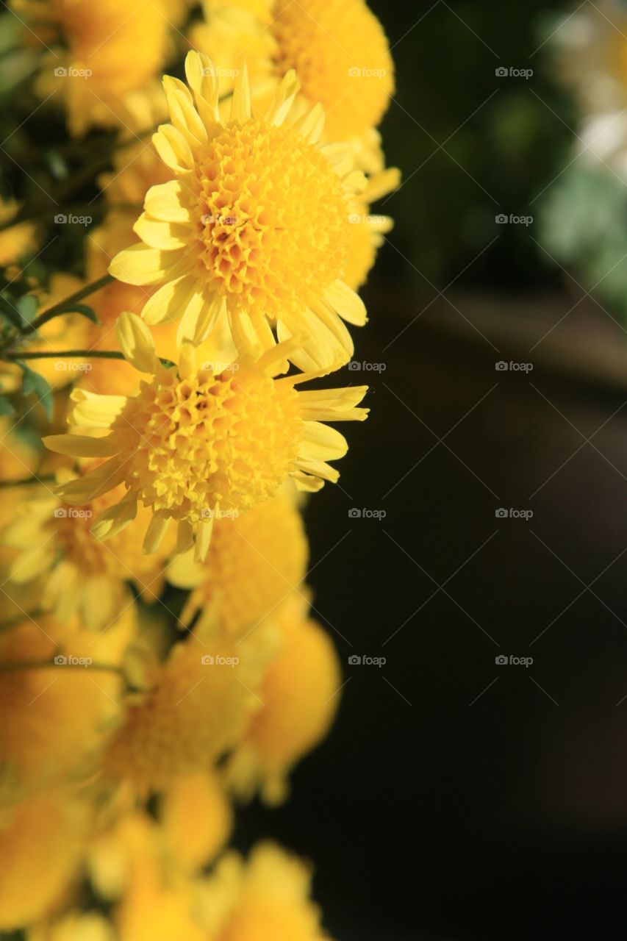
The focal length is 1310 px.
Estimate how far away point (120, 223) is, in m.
0.169
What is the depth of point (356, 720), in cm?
19.2
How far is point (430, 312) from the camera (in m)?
0.191
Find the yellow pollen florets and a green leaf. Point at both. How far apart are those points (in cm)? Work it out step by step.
Yellow pollen florets: at (269, 218), depth ~ 15.4 cm
Green leaf: at (37, 388), depth ~ 16.4 cm
Offset across the image ~ 3.5 cm
Depth offset = 16.4 - 15.4 = 1.0 cm
Total distance = sqrt(offset across the image**2 + depth offset**2) = sqrt(3.5**2 + 1.0**2) = 3.6 cm
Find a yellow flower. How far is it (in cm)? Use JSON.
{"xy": [203, 437], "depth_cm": 15.5}
